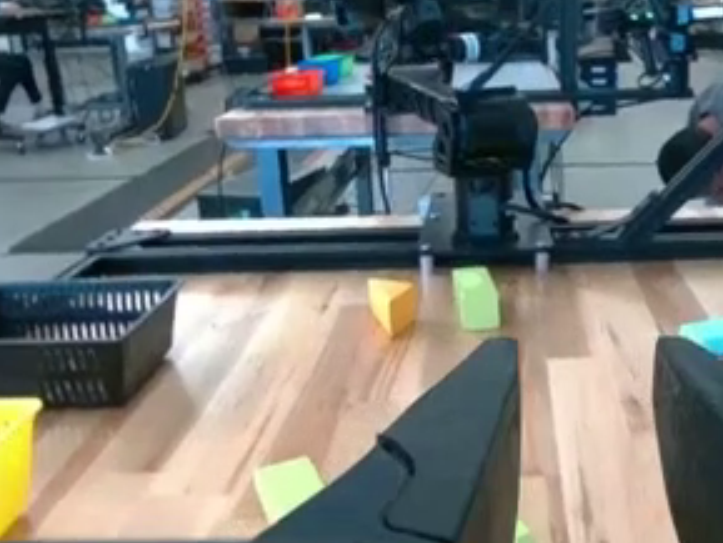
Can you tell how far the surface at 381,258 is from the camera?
78 centimetres.
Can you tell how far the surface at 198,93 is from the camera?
536 centimetres.
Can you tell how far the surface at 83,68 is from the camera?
555 centimetres.
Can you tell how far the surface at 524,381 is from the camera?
54 centimetres.
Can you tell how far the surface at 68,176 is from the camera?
499 centimetres.
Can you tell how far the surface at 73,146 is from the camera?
564 centimetres.
